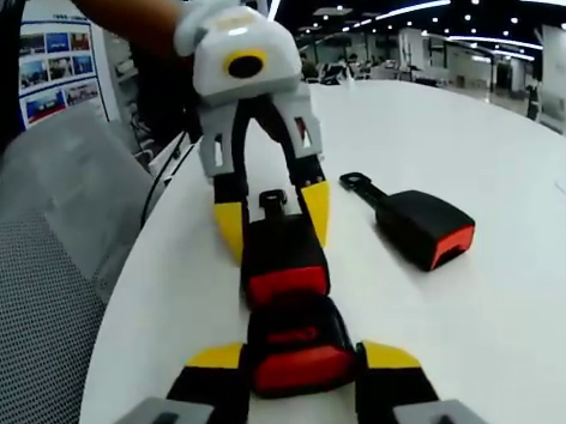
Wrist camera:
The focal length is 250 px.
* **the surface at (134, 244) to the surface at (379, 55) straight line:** 645.8 centimeters
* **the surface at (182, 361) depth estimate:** 12.2 centimeters
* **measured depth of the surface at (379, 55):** 487.5 centimeters
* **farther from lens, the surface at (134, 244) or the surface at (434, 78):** the surface at (434, 78)
